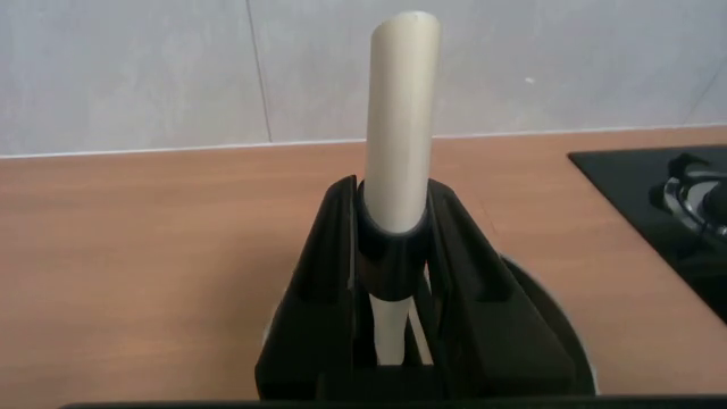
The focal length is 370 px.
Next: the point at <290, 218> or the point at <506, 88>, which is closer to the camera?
the point at <290, 218>
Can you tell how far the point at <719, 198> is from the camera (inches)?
21.8 in
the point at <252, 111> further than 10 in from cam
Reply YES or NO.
YES
